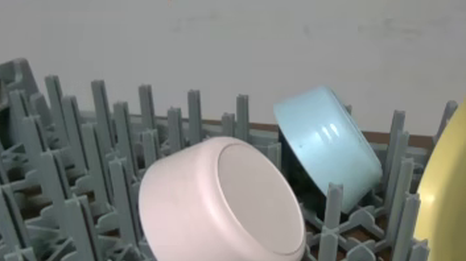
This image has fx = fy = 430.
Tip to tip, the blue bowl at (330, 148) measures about 4.0 inches.
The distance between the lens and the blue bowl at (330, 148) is 13.4 inches.
